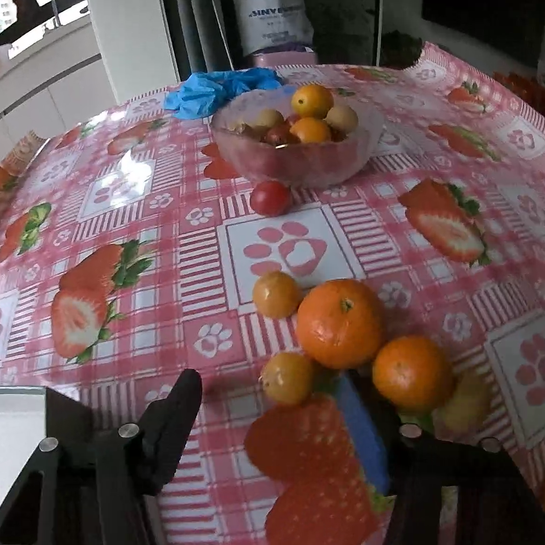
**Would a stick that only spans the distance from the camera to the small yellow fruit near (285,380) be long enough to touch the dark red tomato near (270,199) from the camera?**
no

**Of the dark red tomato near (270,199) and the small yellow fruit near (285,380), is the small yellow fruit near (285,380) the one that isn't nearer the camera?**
no

